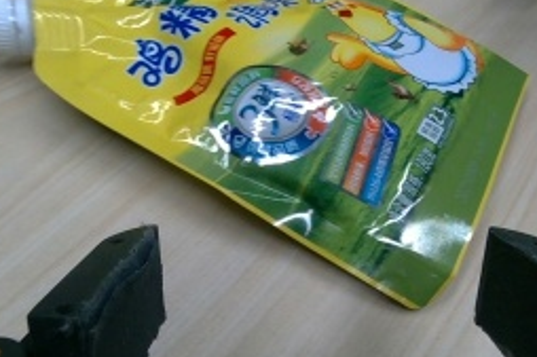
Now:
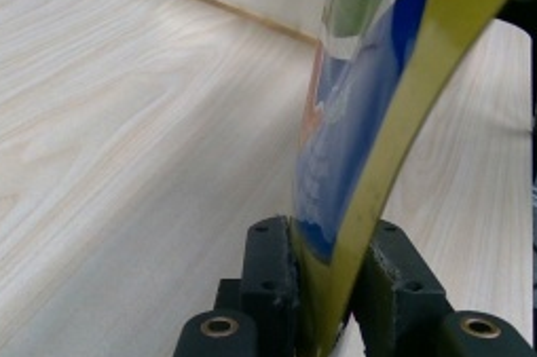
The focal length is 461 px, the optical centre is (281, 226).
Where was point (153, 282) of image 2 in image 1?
hidden
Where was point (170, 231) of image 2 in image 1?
hidden
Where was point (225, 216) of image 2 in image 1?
hidden
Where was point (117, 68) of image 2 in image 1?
out of view
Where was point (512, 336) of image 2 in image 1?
on the gripper
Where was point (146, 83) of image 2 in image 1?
out of view
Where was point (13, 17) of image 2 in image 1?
out of view
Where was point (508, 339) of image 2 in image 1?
on the gripper
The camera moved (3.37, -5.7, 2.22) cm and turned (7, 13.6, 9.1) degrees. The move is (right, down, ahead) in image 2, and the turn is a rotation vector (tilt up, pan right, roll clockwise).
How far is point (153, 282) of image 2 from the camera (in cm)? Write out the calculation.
Same point in image 1: hidden, so can't triangulate
Estimated depth ≈ 18.8 cm
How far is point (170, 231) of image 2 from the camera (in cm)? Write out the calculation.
Same point in image 1: hidden, so can't triangulate
Estimated depth ≈ 20.7 cm
